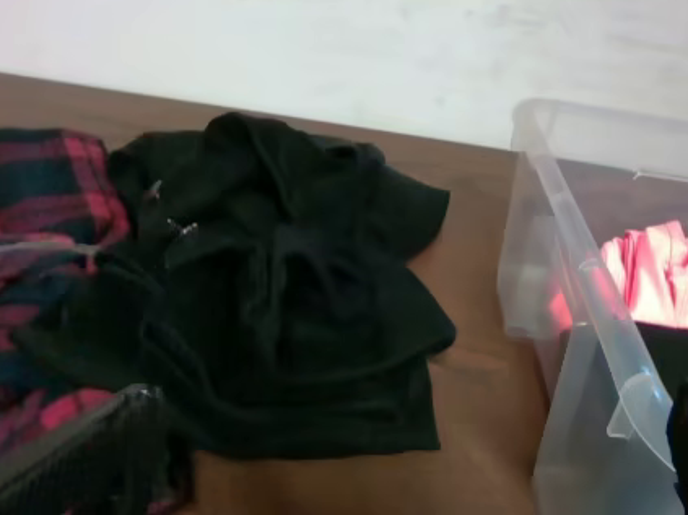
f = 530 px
1. Looking at the gripper, is the black garment at pixel (261,309) off to its left or its right?
left
2. how far left or right do the fingers have to go to be in line with the bundled garment at pixel (0,199)
Use inches. Count right as positive.
-10.1
3. what's the forward distance to the black garment at pixel (261,309) from the fingertips along the approach axis
Use inches.
6.2
